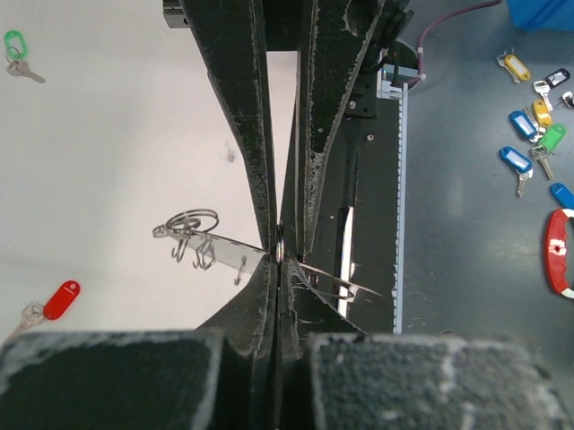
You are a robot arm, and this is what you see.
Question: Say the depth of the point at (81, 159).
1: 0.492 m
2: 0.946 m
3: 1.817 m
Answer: 1

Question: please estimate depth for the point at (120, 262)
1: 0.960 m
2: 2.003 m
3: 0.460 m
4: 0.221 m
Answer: 3

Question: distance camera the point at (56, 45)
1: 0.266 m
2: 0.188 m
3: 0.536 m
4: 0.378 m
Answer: 3

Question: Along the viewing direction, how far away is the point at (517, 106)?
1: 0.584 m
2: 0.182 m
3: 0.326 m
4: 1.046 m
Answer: 1

